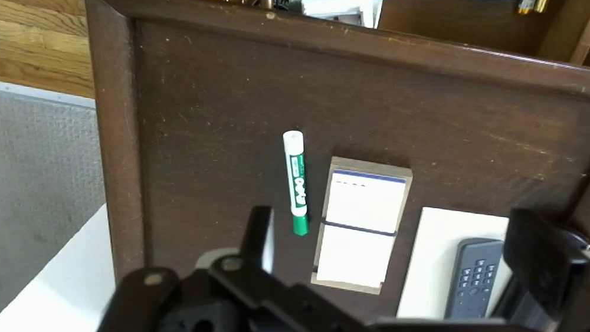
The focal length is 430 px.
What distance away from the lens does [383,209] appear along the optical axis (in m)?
0.430

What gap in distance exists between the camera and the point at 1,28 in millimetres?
1182

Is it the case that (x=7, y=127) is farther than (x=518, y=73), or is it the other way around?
(x=7, y=127)

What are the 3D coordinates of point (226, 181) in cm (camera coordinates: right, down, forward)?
(-7.3, 1.6, 46.5)

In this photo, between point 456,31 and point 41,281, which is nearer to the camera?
point 456,31

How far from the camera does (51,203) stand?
1392 mm

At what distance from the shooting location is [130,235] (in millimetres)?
493

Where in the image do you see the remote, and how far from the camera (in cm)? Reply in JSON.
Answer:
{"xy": [475, 281], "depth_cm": 44.7}

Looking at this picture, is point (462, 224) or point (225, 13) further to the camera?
point (462, 224)

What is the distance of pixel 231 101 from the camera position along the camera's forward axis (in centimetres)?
42.1

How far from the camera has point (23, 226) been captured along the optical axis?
1463mm

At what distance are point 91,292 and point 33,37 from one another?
0.877 metres

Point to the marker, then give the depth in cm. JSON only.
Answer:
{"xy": [296, 183], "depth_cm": 43.9}

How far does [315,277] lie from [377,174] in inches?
5.93

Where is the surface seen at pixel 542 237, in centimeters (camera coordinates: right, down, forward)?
(7.7, 2.2, 13.2)

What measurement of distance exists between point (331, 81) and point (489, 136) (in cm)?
15.6

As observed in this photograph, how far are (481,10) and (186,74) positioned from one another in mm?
305

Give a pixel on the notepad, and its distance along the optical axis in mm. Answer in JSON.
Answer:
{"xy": [364, 204], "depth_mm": 430}

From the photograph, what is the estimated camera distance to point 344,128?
41.8cm

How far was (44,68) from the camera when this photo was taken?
1224 mm

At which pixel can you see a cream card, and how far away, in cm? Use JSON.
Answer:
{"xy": [432, 263], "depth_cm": 47.0}
